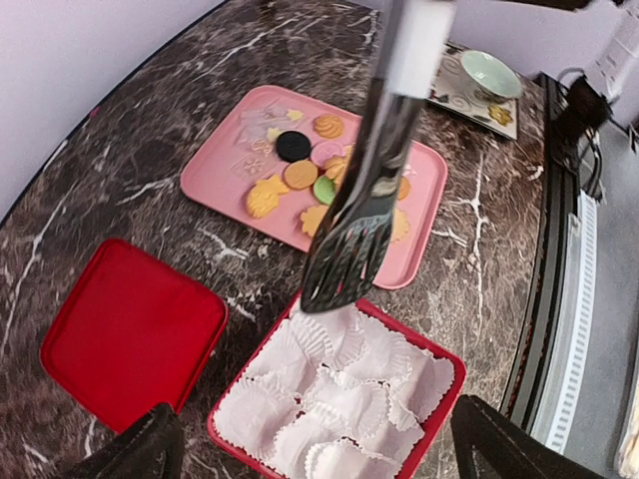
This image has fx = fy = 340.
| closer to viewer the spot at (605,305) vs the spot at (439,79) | the spot at (605,305) |
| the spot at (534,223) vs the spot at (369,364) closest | the spot at (369,364) |
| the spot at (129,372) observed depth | 12.3 in |
